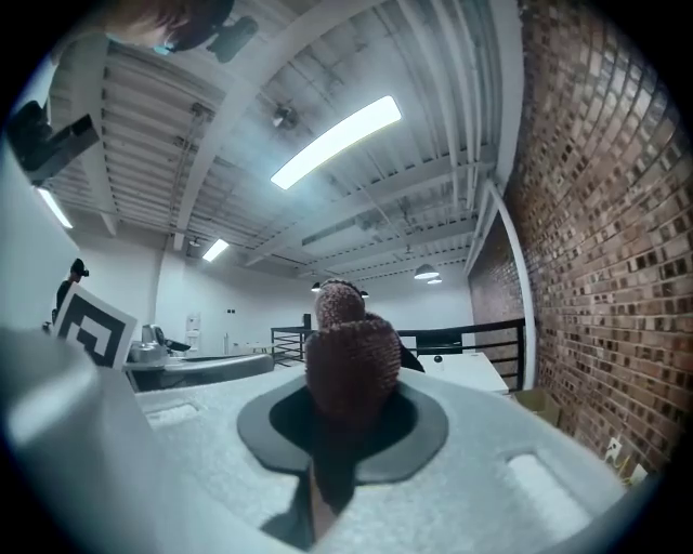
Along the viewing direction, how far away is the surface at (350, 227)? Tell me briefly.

The surface at (350, 227) sits 2.79 meters from the camera.

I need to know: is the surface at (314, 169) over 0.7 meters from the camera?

Yes

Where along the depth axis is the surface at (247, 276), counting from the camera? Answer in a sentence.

In this image, the depth of the surface at (247, 276) is roughly 4.38 meters.

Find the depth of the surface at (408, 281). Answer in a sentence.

The picture puts the surface at (408, 281) at a depth of 7.01 meters.

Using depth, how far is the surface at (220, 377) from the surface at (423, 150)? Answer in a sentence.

The real-world distance between the surface at (220, 377) and the surface at (423, 150) is approximately 2.44 meters.

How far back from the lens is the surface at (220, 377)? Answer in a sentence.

Along the camera's viewing axis, the surface at (220, 377) is 0.10 meters out.

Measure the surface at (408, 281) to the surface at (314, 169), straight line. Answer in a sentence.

A string stretched from the surface at (408, 281) to the surface at (314, 169) would measure 6.59 meters.

